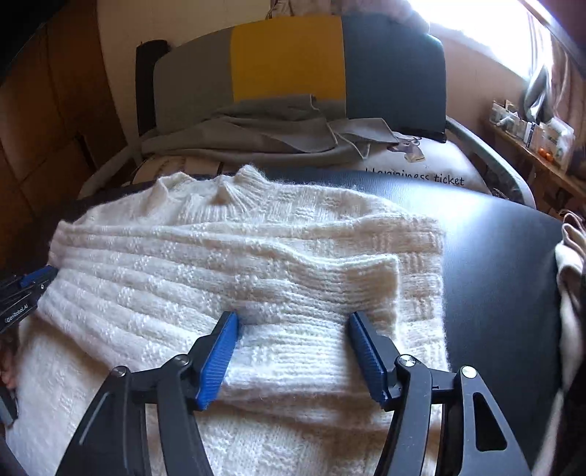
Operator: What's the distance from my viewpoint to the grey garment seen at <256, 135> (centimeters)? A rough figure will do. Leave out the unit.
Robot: 51
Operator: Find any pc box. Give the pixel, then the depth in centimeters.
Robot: Not in frame.
